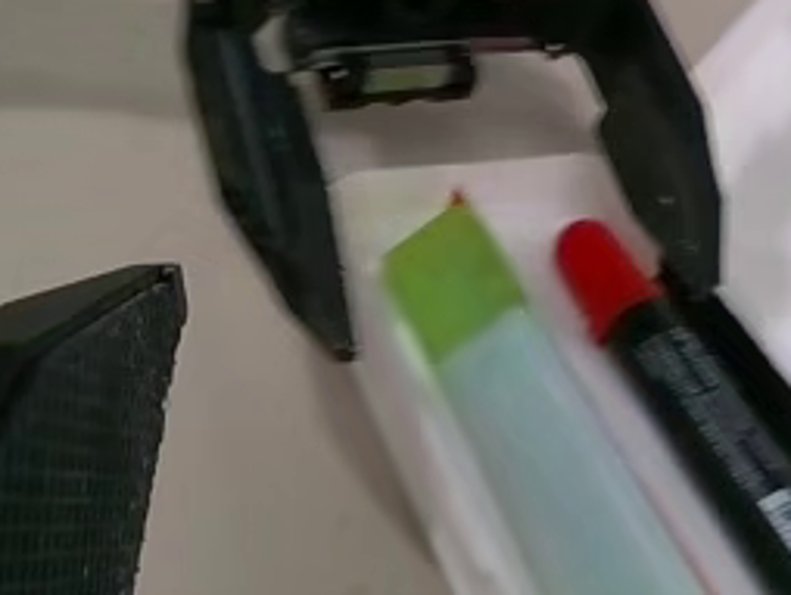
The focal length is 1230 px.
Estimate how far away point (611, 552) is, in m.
0.239
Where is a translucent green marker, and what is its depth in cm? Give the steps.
Position in the image: (621, 590)
Edges: (487, 482), (596, 421)
Size in the image = sqrt((596 - 487)^2 + (482 - 421)^2) = 125 px
Physical size ≈ 2.5 cm
Depth = focal length * physical size / size in the image = 1230 * 2.5 / 125 = 24.6 cm
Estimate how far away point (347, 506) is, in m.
0.247
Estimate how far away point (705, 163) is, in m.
0.265
